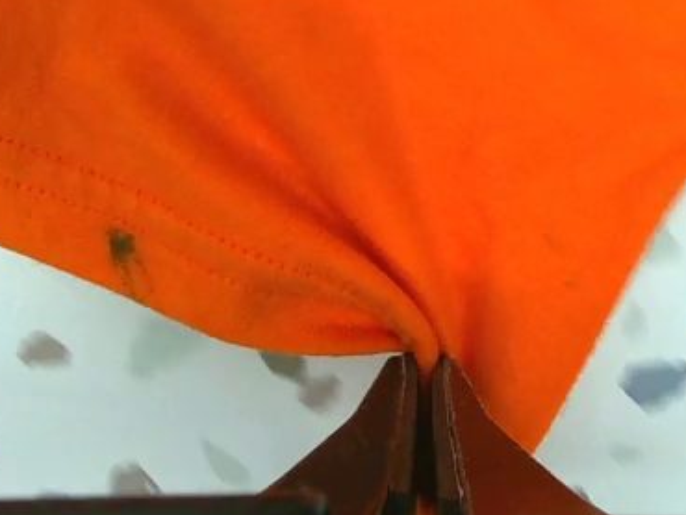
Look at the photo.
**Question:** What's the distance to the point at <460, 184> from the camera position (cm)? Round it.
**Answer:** 15 centimetres.

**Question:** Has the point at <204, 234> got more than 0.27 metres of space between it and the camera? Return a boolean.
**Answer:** False

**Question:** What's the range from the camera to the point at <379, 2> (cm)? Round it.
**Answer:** 15 centimetres.

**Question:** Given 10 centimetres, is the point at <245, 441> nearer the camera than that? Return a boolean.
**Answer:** False

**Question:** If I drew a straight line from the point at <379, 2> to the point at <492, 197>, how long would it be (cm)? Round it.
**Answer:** 5 centimetres.

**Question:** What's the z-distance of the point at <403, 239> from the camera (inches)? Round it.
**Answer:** 6 inches.

